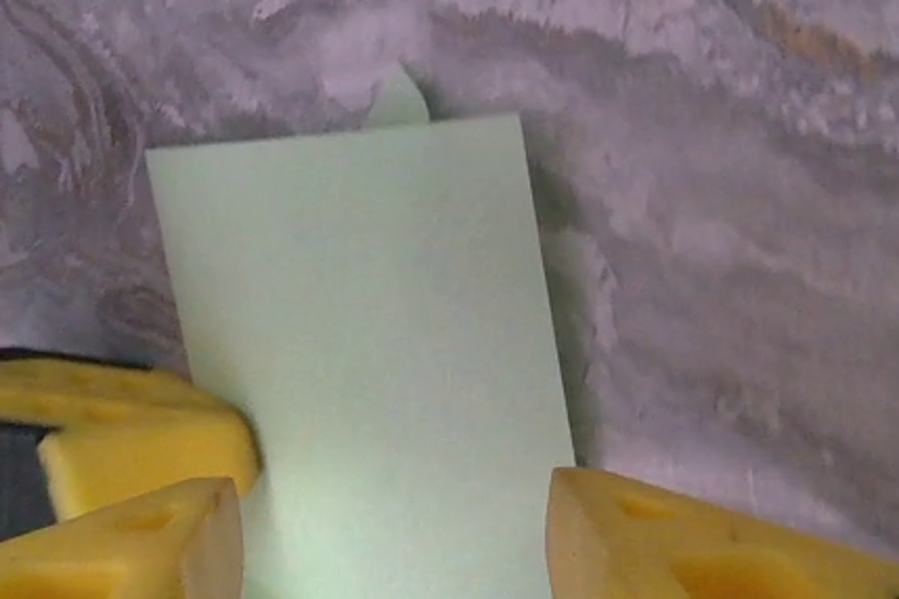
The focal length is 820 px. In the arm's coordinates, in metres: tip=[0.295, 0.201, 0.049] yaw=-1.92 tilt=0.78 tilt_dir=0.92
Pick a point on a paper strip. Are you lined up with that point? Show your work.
Paper strip: pixel (363, 348)
Where the gripper would land if lowered straight down: (556, 407)
Error right in the image: about -0.037 m
Error up in the image: about -0.001 m
Image right, in the arm's axes = (cos(yaw), sin(yaw)) = (cos(-1.92), sin(-1.92)) = (-0.342, -0.940)
Image up, in the arm's axes = (-sin(yaw), cos(yaw)) = (0.940, -0.342)
Move = error right * image right + error up * image up = -0.037 * (-0.342, -0.940) + (-0.001) * (0.940, -0.342) = (0.012, 0.035) m
New position = tip + move = (0.295, 0.201) + (0.012, 0.035) = (0.307, 0.236) m
Distance to move = sqrt(0.012^2 + 0.035^2) = 0.037 m
Lined up (within 0.02 m)? 0.037 >= 0.02, so no
